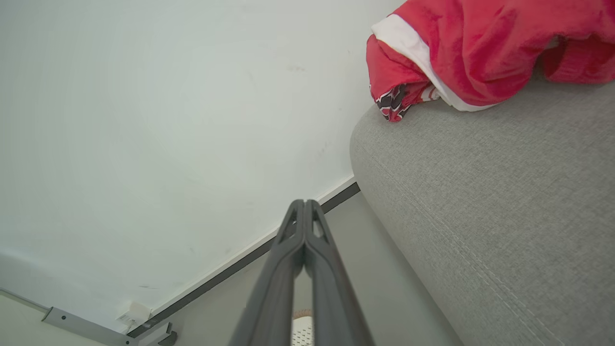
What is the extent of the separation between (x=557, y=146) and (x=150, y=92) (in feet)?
2.344

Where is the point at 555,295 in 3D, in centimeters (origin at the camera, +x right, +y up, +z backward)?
(15.7, -6.6, -13.8)

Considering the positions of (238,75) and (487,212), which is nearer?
(487,212)

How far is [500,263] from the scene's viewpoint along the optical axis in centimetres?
17.0

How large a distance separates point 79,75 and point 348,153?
70.3 cm

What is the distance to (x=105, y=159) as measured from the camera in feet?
2.024

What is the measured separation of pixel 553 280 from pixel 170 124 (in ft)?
2.374

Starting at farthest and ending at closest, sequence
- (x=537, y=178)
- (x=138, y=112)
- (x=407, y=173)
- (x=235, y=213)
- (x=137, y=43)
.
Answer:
(x=235, y=213) > (x=138, y=112) > (x=137, y=43) > (x=407, y=173) > (x=537, y=178)

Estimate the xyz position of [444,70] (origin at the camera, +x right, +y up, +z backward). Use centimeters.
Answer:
(14.4, 12.6, -24.0)

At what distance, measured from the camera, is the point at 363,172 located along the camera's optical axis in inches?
15.20

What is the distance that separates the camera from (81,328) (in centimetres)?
72.5

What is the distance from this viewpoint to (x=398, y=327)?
0.478 m

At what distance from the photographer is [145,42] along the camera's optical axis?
501 mm

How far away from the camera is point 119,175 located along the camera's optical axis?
2.117 feet

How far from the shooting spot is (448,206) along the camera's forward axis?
8.66 inches

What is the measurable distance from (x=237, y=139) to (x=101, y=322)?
3.339 feet

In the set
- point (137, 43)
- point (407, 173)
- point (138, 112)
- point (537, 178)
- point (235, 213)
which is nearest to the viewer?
point (537, 178)

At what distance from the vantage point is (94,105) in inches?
21.46

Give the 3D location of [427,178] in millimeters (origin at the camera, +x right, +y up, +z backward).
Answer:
(129, 14, -250)

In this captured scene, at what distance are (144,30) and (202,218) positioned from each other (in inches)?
20.45

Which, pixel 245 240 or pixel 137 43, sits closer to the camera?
pixel 137 43

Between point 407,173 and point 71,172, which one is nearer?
point 407,173

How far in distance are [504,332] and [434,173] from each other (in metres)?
0.148
